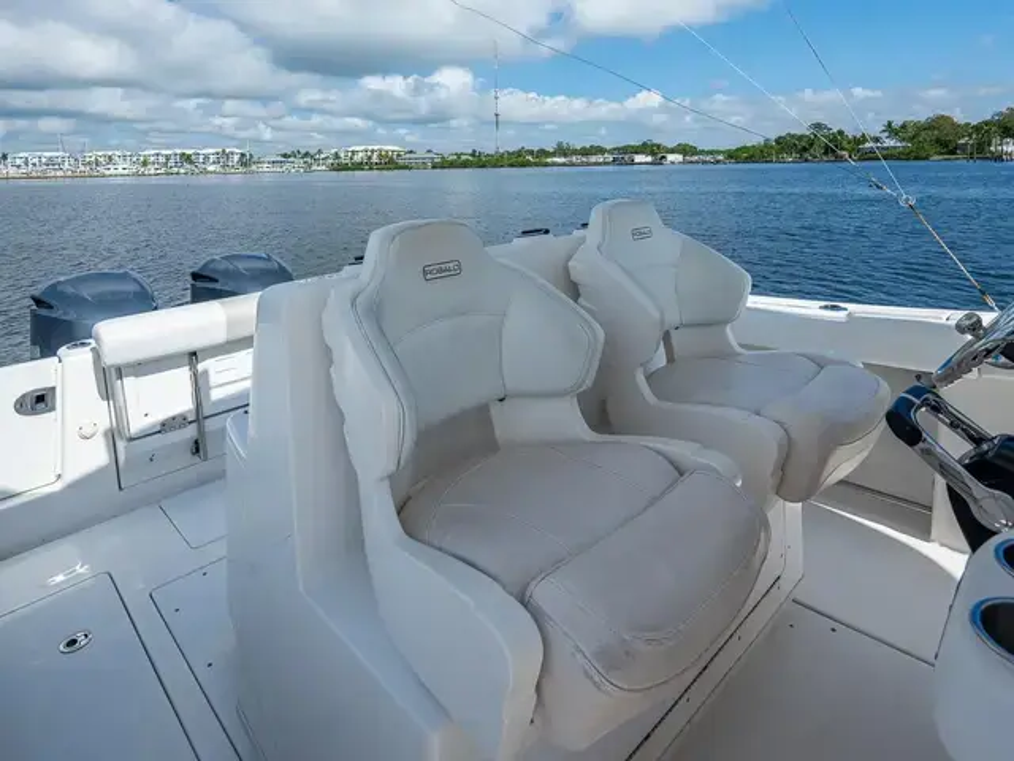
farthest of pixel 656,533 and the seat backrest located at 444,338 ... The seat backrest located at 444,338.
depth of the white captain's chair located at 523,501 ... 1.34 m.
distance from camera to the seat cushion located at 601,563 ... 1.18 m.
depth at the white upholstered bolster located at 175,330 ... 2.23 m.
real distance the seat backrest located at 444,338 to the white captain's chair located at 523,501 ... 0.34 m.
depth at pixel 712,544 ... 1.26 m.
